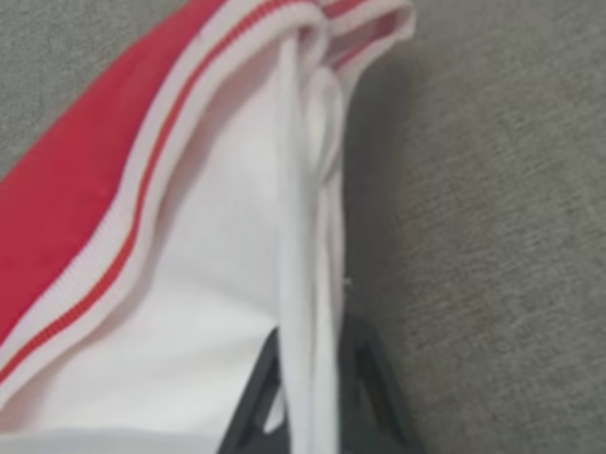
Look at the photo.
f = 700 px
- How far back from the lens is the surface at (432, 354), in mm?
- The camera is 109 millimeters from the surface at (432, 354).
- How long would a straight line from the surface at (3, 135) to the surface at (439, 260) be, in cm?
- Somewhere around 11.9 centimeters.
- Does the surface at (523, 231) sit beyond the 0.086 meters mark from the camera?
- yes
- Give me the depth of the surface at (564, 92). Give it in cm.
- About 12.0 centimeters from the camera.
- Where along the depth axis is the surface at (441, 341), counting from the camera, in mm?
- 109 millimeters or so.
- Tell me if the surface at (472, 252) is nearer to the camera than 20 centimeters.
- yes
